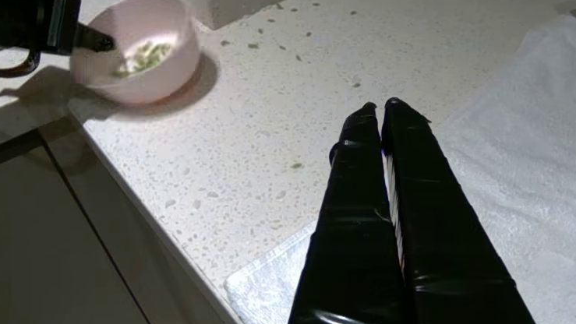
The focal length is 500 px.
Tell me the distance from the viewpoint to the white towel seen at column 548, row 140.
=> 41.8 cm
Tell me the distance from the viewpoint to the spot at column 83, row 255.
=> 70.7 cm
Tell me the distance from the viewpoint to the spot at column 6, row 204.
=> 59.1 cm
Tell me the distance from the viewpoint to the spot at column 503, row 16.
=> 57.0 cm
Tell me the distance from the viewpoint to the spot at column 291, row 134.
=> 45.6 cm
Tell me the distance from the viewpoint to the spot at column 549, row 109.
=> 44.5 cm
